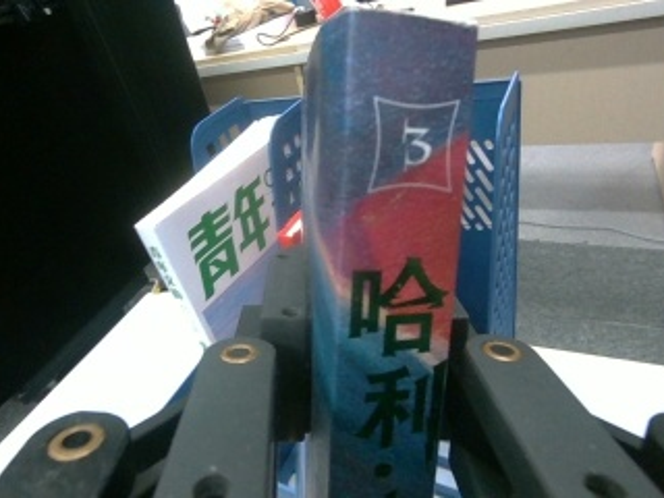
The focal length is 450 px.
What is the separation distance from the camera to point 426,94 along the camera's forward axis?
0.206 ft

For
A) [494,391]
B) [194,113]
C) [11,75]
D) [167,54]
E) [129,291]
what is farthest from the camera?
[129,291]

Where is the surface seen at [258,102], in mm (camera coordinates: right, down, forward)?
(-72, -141, 431)

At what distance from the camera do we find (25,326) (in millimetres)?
1321

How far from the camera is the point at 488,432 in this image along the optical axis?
2.56 inches

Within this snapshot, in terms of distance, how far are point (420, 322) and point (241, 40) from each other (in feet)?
6.023

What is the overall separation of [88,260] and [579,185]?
1834 millimetres

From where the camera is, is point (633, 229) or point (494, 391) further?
point (633, 229)

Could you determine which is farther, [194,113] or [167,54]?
[194,113]

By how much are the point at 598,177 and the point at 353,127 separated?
6.719ft

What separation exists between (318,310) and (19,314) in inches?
61.20

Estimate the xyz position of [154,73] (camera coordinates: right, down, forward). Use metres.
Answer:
(-0.564, -0.557, 1.393)

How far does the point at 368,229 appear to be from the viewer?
2.57 inches

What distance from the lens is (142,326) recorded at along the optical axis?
0.617m

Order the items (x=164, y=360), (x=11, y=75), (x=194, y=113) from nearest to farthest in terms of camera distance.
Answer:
(x=164, y=360), (x=11, y=75), (x=194, y=113)

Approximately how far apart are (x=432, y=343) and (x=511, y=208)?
30.3 centimetres

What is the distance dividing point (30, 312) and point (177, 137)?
2.394ft

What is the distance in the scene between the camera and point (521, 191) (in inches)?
72.95

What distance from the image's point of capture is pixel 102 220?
4.901ft

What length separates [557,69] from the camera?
1.318 m

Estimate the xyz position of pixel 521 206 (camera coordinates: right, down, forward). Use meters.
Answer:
(0.722, -0.163, 1.767)

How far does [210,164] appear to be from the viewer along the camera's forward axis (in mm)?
336
